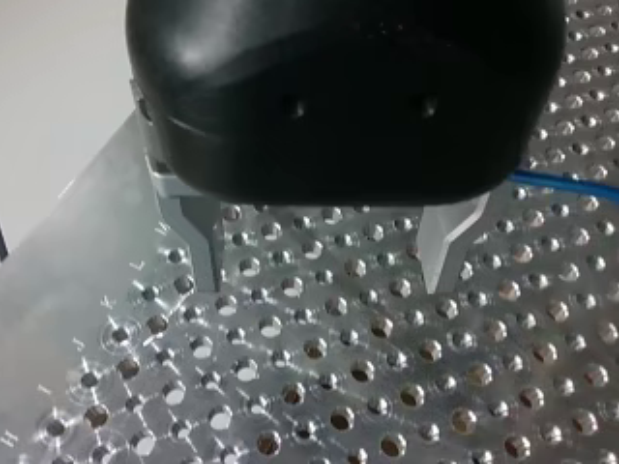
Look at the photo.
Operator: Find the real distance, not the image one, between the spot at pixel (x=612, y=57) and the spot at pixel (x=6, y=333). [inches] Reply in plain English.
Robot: From the spot at pixel (x=612, y=57) to the spot at pixel (x=6, y=333) it is 12.9 in.
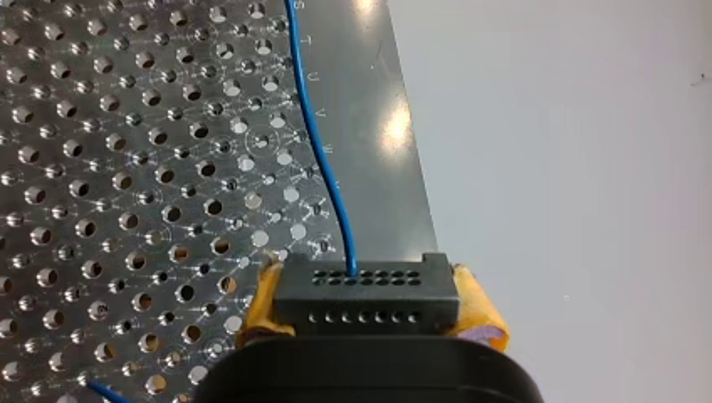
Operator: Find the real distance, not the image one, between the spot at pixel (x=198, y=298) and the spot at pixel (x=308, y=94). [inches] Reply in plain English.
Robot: From the spot at pixel (x=198, y=298) to the spot at pixel (x=308, y=94) it is 4.6 in.
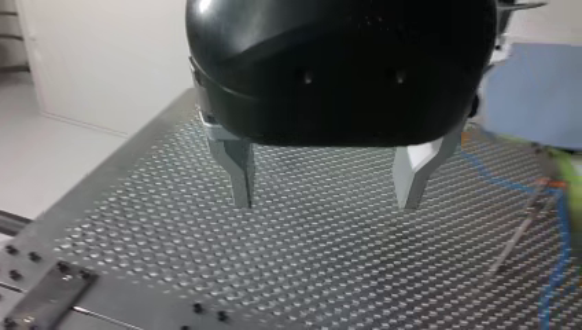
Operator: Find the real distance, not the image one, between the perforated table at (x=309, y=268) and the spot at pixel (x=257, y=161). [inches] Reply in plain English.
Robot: From the perforated table at (x=309, y=268) to the spot at pixel (x=257, y=161) it is 9.8 in.
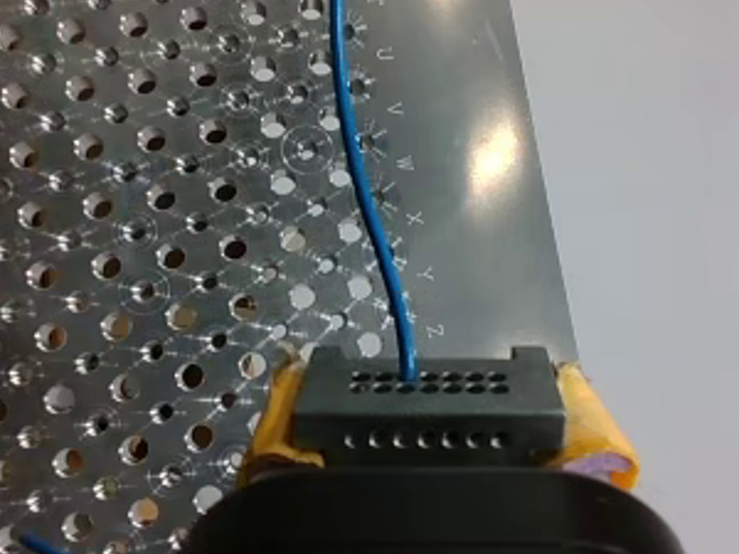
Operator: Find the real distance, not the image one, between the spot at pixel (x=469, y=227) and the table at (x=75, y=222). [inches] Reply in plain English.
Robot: From the spot at pixel (x=469, y=227) to the table at (x=75, y=222) it is 5.2 in.
